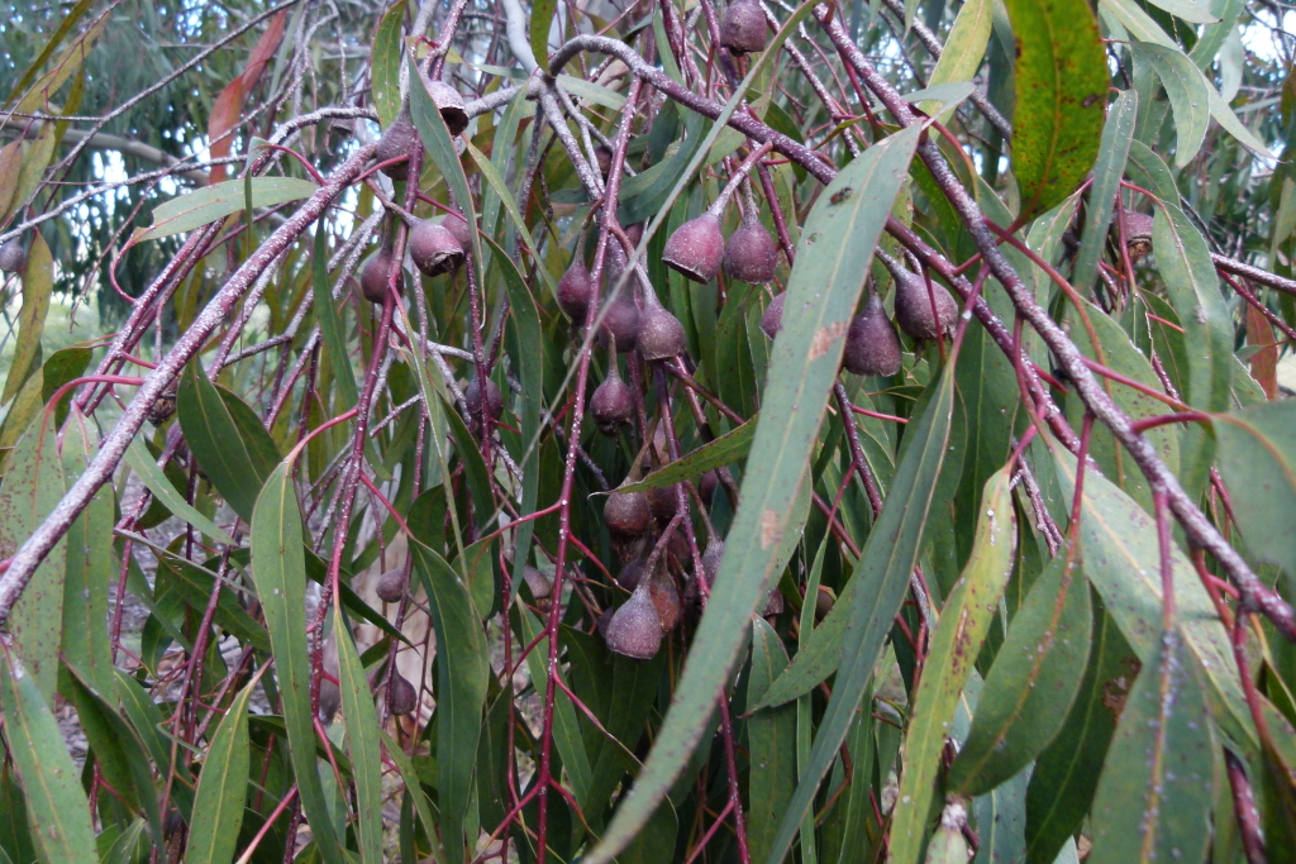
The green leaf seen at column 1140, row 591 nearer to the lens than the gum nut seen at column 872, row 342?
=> yes
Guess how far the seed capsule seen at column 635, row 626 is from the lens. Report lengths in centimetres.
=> Close to 23.7 cm.
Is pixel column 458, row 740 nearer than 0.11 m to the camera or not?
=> no
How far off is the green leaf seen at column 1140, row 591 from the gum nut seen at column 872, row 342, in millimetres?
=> Somewhere around 65 mm.
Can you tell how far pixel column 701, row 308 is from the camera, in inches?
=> Estimated at 12.3 in.
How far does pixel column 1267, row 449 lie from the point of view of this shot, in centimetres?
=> Its depth is about 14.7 cm.
